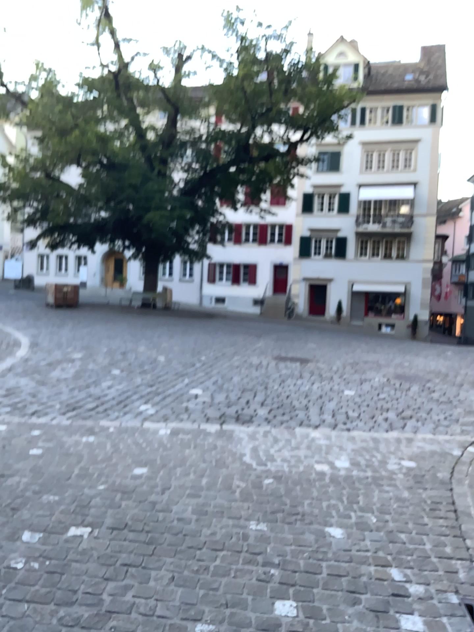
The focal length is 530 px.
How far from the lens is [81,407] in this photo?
192 inches

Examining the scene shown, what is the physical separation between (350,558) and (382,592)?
0.95ft

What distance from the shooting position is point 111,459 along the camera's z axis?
3818mm

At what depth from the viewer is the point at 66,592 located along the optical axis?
2217 millimetres

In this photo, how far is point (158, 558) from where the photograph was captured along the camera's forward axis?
8.34 ft

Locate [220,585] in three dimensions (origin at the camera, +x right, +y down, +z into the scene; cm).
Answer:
(-7, 122, 235)

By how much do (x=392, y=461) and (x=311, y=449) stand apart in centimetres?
65

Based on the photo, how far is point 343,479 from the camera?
3.77 metres

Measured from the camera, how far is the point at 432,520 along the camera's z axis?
10.4ft

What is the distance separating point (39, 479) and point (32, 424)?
3.43ft

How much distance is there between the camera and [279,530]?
2924 millimetres

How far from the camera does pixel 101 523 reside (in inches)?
112

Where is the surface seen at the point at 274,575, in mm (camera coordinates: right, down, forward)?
(177, 1240, 2477)

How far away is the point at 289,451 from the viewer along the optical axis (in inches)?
169

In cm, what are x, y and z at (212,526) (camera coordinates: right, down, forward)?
(-13, 119, 292)
